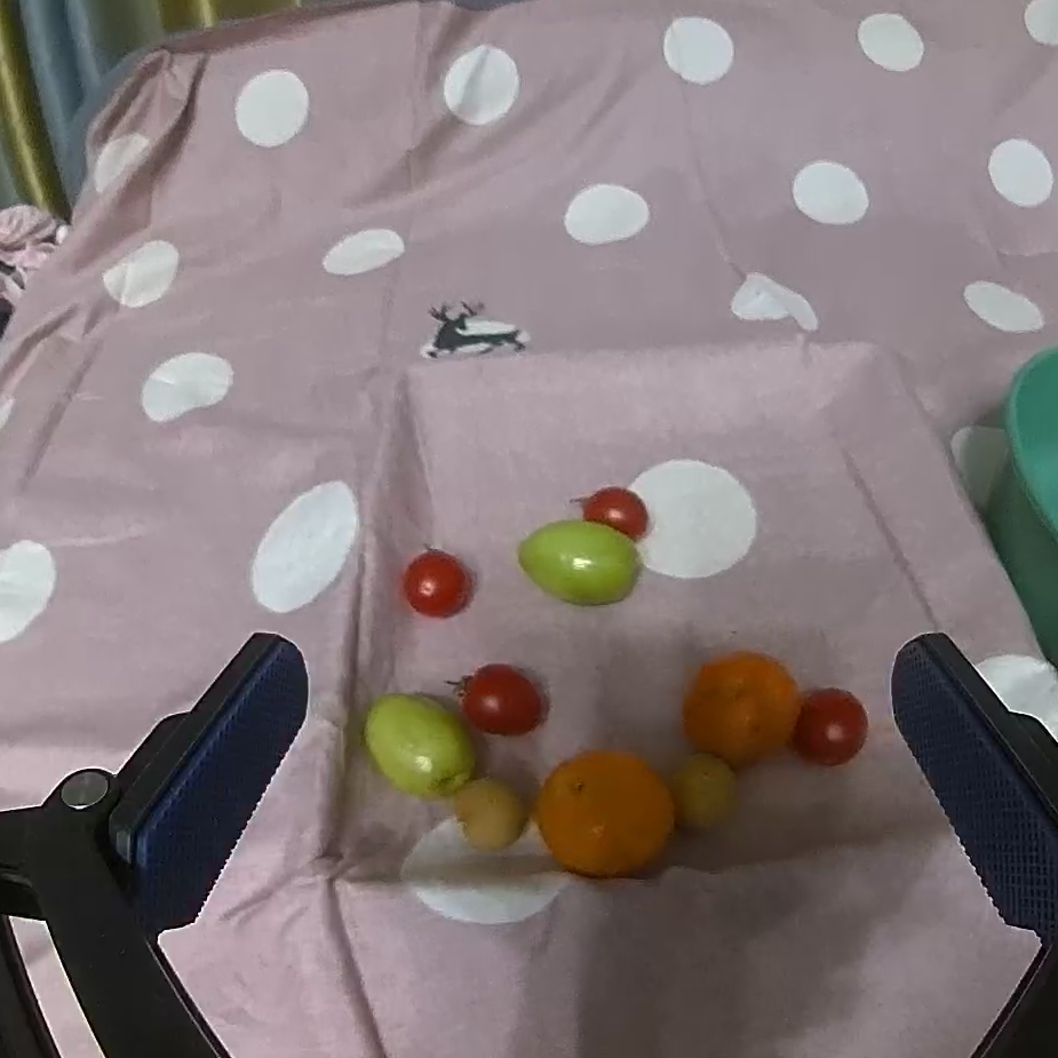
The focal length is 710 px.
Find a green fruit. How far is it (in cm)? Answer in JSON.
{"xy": [586, 563], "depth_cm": 29.0}
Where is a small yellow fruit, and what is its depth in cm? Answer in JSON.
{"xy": [707, 780], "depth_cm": 22.0}
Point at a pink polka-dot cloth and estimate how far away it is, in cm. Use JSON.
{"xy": [395, 279], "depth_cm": 50.9}
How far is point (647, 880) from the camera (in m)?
0.188
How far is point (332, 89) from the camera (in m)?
0.532
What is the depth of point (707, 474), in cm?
35.9
